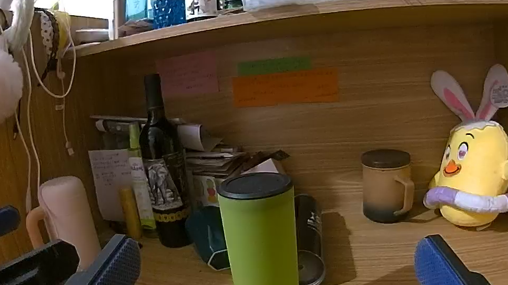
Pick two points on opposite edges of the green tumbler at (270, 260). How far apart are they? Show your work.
Real span ≈ 6.0 cm
Endpoints: (230, 263), (297, 259)
Span in pixels = sqrt((297 - 230)^2 + (263 - 259)^2) = 67 px
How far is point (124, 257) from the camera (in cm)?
9.6
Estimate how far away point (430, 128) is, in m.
0.58
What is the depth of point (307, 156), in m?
0.64
